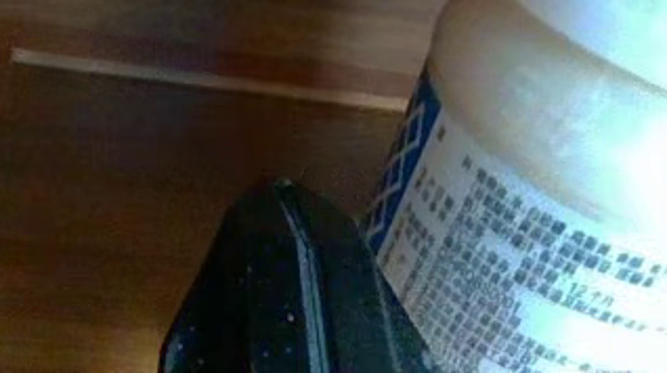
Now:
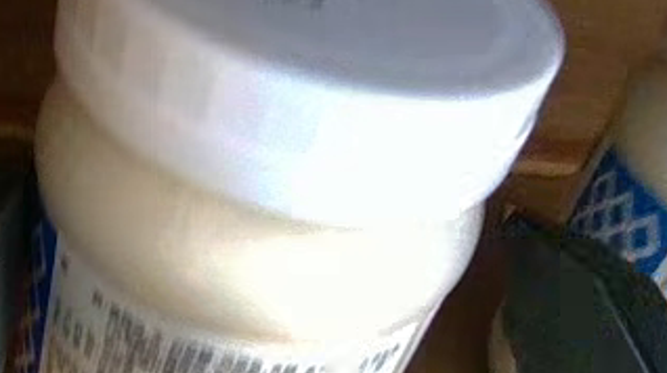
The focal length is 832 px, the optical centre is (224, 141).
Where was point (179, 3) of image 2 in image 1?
moved
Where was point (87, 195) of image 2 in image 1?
moved
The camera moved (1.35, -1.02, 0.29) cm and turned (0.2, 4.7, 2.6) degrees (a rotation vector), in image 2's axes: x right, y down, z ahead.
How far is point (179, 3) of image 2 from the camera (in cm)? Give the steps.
Match in image 1: it moved, so can't triangulate
Estimated depth ≈ 7.4 cm
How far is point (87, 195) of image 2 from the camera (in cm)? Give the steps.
Match in image 1: it moved, so can't triangulate
Estimated depth ≈ 8.5 cm
